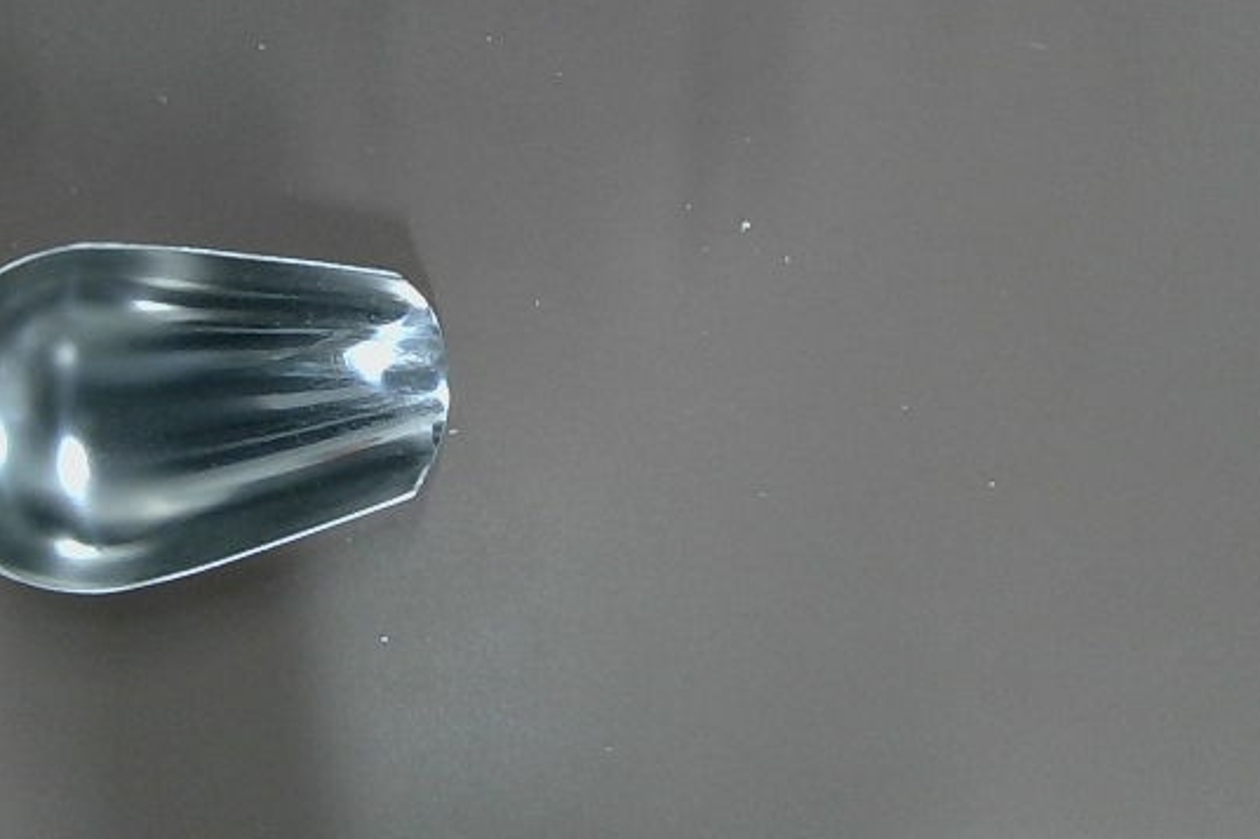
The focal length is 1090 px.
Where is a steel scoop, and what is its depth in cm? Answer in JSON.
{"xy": [135, 414], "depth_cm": 32.0}
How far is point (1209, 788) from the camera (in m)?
0.374
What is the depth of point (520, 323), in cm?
34.4
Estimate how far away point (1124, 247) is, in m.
0.354
